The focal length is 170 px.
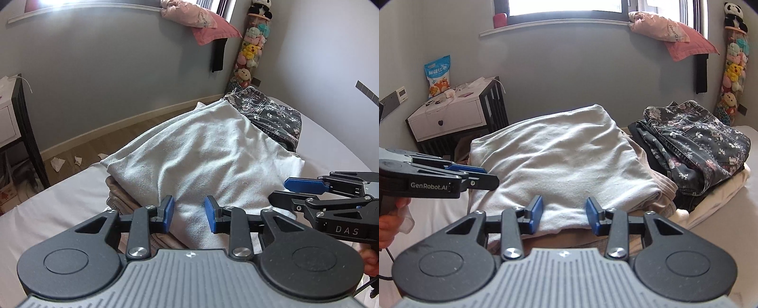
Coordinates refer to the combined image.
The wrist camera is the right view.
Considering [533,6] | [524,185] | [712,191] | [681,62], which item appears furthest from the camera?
[681,62]

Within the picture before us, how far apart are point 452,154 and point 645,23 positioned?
1544 millimetres

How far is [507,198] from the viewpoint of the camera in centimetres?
14.8

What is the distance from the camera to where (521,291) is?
0.124ft

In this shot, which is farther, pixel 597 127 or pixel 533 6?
pixel 533 6

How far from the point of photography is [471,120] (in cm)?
73.7

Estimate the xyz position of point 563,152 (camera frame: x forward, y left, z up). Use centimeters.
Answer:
(17.2, 0.2, 0.5)

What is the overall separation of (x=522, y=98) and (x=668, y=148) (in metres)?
1.022

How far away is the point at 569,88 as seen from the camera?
1.128 metres

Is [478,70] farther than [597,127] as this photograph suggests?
Yes

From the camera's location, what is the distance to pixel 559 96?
115.7 cm

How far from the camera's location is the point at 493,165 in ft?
0.618

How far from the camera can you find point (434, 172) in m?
0.106

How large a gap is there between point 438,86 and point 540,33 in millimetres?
724

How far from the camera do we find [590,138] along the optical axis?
0.191 meters

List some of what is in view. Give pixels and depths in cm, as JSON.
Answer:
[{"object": "folded pale-white cotton garment", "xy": [559, 156], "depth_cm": 16.9}]

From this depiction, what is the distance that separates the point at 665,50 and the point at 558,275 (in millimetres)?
1485

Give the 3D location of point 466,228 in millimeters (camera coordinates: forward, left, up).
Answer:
(70, 47, -33)
